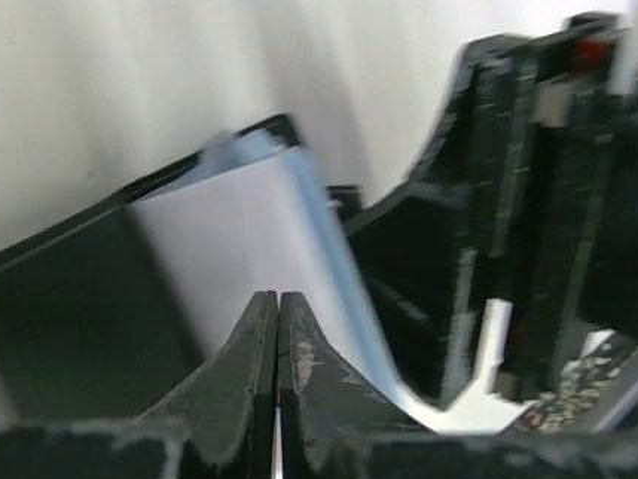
**Question:** am i right that the point at <347, 394> is further from camera than the point at <211, 88>
(yes/no)
**Answer:** No.

**Question:** Is the point at <592, 55> further back in the scene than the point at <400, 209>? (yes/no)
**Answer:** No.

**Question:** How far back from the lens is the point at <29, 17>? Roughly is fine. Reply in plain English.
**Answer:** Roughly 7 in.

